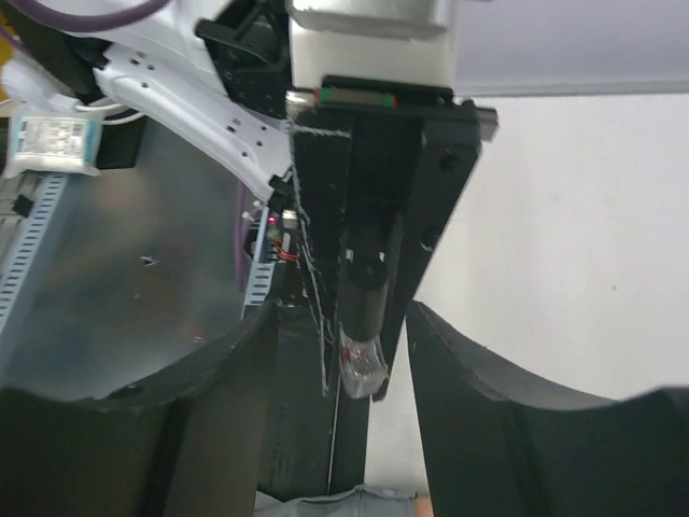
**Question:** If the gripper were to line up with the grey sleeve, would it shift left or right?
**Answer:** Right

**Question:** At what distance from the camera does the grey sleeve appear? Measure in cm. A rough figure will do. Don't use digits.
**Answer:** Thirty-eight centimetres

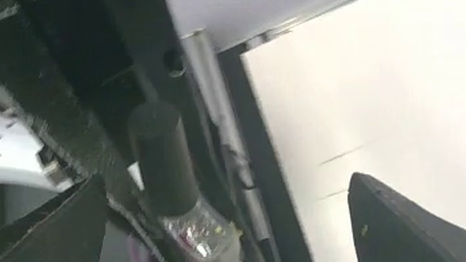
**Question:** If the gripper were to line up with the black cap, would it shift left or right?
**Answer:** Left

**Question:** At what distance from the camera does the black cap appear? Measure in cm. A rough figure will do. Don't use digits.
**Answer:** Fourteen centimetres

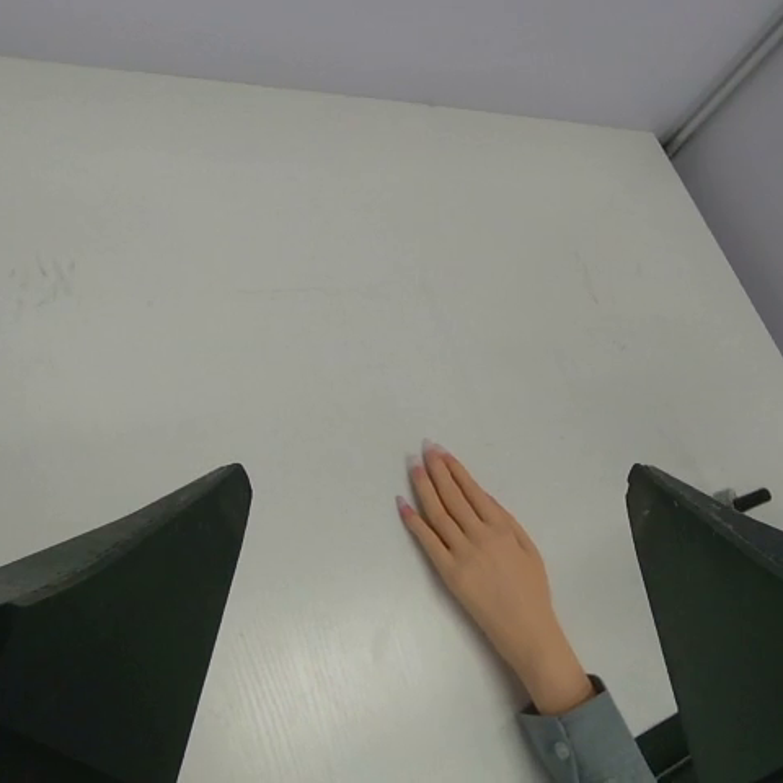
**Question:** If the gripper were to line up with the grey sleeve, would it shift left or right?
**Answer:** Right

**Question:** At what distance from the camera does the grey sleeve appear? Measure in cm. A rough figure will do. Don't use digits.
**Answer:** Forty-four centimetres

